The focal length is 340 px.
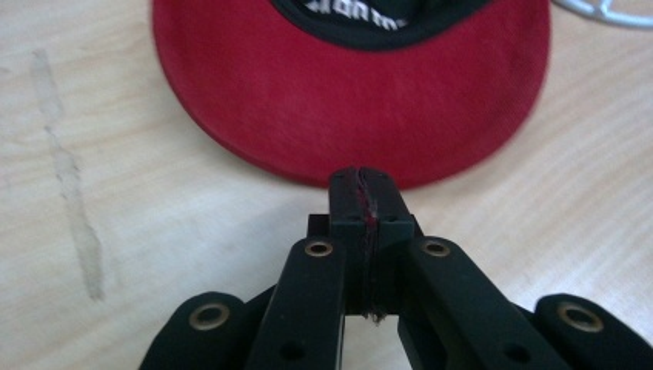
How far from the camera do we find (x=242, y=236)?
0.463 ft

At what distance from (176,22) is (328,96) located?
3.01 inches

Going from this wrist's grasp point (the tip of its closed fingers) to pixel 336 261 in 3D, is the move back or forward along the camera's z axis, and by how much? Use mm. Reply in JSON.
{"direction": "back", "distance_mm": 43}

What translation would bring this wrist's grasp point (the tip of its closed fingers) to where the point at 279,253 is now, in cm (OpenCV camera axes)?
(-2.9, 2.1, 2.5)

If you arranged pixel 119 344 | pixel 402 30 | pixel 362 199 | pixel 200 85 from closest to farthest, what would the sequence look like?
pixel 362 199 → pixel 119 344 → pixel 200 85 → pixel 402 30

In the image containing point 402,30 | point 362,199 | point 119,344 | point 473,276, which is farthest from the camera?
point 402,30

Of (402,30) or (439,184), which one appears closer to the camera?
(439,184)

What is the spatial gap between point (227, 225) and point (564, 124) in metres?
0.17

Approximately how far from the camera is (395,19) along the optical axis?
0.18 m

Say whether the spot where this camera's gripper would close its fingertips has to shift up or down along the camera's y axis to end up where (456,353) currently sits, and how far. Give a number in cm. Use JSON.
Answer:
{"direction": "down", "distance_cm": 2.0}

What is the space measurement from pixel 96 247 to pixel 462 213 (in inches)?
6.16

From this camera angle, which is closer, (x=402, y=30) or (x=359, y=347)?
(x=359, y=347)

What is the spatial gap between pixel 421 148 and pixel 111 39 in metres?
0.18

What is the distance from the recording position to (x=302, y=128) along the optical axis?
15.2 cm

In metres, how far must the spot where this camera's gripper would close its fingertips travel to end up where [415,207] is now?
0.04

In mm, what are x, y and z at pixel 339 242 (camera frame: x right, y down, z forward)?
(3, 13, 77)

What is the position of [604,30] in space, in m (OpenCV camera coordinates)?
(0.165, -0.092, 0.197)

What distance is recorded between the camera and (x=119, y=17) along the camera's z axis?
19.7 centimetres

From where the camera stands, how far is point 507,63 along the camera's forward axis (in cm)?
15.5

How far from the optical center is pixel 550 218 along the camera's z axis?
14.6 cm

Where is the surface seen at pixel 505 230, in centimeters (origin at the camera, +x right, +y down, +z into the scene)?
(7.7, 1.9, 14.4)

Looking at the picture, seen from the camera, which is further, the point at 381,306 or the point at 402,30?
the point at 402,30

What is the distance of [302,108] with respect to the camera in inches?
6.14

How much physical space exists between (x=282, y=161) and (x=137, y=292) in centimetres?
7.8

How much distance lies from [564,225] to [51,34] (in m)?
0.28

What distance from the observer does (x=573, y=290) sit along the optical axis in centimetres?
13.3

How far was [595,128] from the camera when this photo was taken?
0.17 m
